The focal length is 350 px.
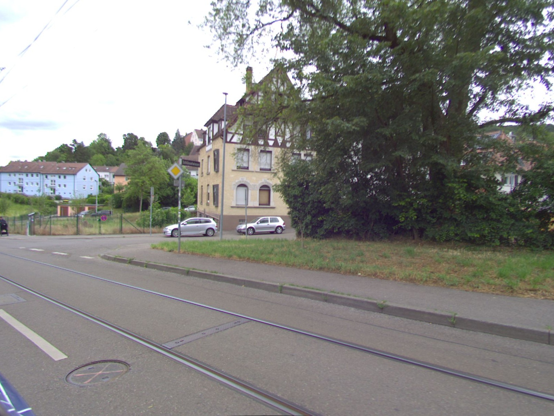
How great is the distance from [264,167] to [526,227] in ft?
78.7

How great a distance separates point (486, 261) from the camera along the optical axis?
7771 millimetres

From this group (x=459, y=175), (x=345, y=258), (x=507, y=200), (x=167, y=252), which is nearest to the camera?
(x=345, y=258)

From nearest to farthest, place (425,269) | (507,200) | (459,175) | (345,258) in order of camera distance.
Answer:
(425,269)
(345,258)
(507,200)
(459,175)

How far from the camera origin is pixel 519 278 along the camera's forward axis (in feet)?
20.6

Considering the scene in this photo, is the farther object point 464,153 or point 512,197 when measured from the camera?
point 464,153

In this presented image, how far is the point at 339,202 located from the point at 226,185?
19.2 m

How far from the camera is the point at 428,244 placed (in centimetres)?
1107

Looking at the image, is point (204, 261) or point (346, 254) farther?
point (204, 261)

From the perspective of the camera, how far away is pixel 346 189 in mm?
12080

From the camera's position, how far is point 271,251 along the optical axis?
10246 mm

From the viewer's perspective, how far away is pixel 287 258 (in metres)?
9.28

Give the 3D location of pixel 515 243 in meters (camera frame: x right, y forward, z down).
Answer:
(7.22, 10.59, 1.04)

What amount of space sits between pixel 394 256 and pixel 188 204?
71437 millimetres

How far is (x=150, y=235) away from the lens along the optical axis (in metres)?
27.1

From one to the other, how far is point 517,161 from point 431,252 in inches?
169

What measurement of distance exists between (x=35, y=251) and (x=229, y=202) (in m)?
16.4

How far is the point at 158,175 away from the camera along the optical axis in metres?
70.0

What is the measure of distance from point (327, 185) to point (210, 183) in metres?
23.9

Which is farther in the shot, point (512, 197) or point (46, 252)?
point (46, 252)

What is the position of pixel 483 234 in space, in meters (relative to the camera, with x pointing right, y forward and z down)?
(6.18, 10.43, 0.78)

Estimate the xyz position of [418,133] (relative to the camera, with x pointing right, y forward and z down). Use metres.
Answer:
(4.07, 9.99, -2.06)

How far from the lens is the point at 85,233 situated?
27.3 metres
